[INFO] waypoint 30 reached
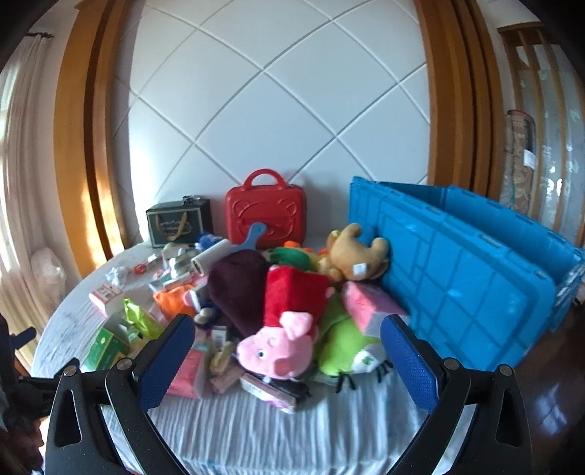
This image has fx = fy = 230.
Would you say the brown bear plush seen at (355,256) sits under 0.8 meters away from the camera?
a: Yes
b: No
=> a
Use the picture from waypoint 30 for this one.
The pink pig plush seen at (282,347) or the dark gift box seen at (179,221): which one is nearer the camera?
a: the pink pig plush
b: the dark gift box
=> a
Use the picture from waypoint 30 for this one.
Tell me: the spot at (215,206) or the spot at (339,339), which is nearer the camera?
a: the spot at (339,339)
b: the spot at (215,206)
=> a
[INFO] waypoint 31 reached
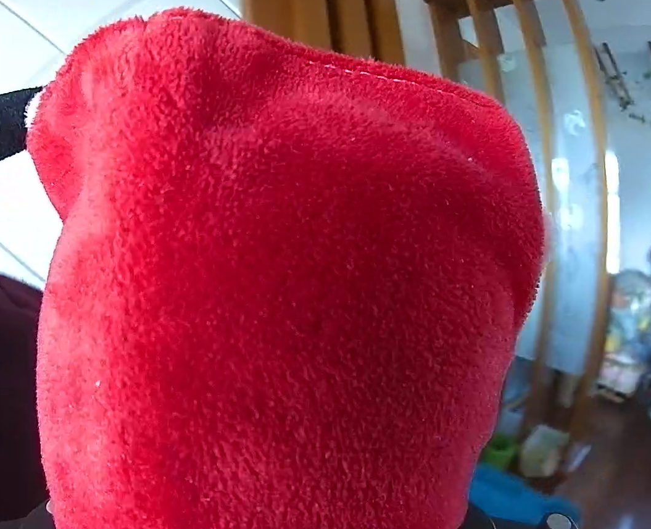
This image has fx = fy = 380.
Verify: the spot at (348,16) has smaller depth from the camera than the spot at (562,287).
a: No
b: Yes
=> b
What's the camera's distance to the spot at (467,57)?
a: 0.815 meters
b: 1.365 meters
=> b
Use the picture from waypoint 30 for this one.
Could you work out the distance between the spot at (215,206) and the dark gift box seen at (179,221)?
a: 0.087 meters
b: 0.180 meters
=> b
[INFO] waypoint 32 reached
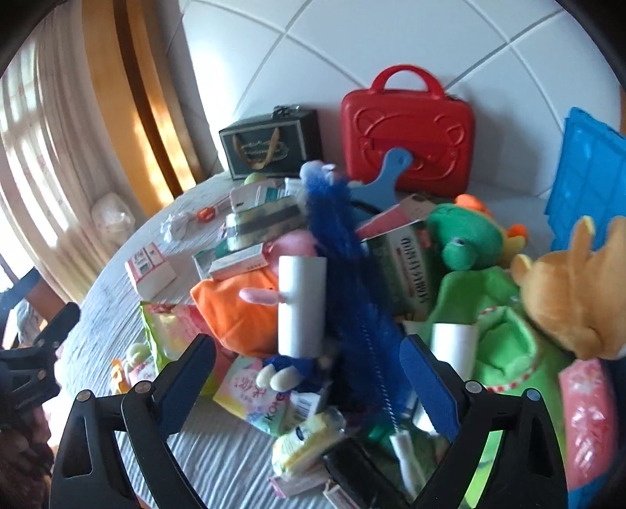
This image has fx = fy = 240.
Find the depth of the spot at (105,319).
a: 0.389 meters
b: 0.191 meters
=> a
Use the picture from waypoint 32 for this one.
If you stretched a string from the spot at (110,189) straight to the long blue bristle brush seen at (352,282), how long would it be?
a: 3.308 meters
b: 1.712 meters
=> b
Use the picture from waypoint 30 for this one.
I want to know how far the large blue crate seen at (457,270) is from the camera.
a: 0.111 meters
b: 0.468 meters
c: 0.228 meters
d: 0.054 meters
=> c
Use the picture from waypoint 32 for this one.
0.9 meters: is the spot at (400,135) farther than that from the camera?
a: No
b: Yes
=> a
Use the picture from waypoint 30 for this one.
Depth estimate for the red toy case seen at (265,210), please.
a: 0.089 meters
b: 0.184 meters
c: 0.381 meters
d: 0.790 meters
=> d
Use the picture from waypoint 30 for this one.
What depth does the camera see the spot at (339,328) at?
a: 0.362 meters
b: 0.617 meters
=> a
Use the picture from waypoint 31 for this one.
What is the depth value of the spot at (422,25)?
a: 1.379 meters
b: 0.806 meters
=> a
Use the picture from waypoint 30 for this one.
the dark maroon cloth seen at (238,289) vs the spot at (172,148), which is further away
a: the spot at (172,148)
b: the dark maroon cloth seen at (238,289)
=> a
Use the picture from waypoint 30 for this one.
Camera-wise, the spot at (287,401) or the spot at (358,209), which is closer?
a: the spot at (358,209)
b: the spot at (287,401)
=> b
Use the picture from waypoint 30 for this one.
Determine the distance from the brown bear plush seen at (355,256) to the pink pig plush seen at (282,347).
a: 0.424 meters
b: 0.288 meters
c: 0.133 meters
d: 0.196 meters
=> d
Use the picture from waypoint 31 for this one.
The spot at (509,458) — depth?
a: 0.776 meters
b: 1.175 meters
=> b
